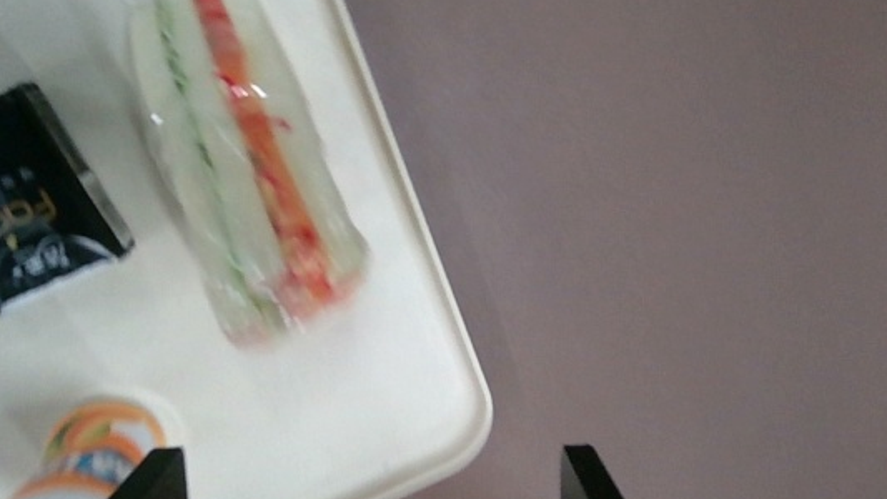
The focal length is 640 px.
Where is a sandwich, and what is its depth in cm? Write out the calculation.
Position in the image: (243, 157)
Edge pixels: (165, 180), (312, 120)
Size in the image = sqrt((312 - 165)^2 + (180 - 120)^2) = 159 px
True size ≈ 5.8 cm
Depth = focal length * true size / size in the image = 640 * 5.8 / 159 = 23.3 cm
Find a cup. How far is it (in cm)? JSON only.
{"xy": [75, 473], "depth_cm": 23.5}
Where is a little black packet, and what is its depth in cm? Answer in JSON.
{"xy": [10, 195], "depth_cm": 23.3}
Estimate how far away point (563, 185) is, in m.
0.314
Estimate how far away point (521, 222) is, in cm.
31.4
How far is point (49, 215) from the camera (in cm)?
23.8
